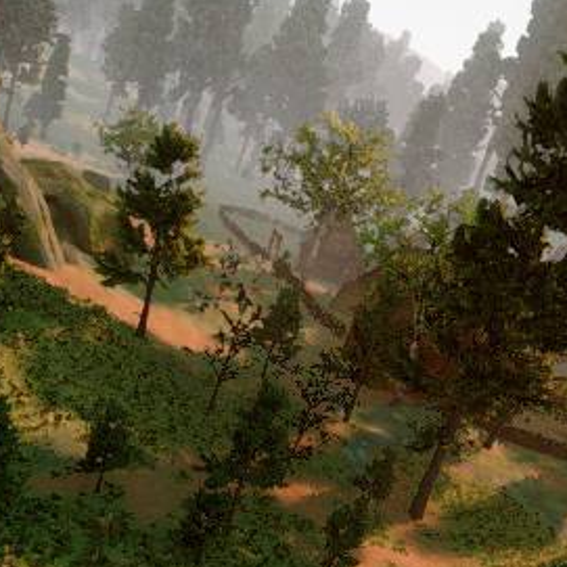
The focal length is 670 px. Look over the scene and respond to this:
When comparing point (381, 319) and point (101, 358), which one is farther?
point (381, 319)

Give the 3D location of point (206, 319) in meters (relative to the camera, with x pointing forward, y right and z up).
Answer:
(50.20, -5.91, -2.93)

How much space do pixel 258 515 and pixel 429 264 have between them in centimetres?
1836

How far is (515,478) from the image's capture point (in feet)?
130

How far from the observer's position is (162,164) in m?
35.4

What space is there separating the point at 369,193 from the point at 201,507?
40.8 m

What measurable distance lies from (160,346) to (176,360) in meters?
1.52

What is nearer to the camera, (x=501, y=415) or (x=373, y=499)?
(x=373, y=499)

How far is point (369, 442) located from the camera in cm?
3834

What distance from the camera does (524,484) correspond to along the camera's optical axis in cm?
3919

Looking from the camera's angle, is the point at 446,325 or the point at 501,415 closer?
the point at 446,325

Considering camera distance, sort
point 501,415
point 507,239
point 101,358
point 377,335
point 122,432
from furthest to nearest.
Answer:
point 501,415, point 377,335, point 101,358, point 507,239, point 122,432

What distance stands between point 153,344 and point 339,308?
93.1 ft

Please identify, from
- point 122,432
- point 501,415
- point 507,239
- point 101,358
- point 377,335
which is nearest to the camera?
point 122,432

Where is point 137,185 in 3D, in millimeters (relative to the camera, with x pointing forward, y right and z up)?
(34352, -7461, 4726)

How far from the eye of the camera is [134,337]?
121 feet

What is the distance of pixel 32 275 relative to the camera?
3728 cm

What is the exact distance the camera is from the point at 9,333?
29.8 meters

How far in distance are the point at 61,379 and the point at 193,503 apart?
11159 millimetres

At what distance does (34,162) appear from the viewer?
2106 inches

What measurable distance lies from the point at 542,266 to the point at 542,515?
605 inches

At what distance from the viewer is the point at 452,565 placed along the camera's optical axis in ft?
99.8

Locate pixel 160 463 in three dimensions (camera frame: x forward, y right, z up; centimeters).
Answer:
(2846, -548, -804)
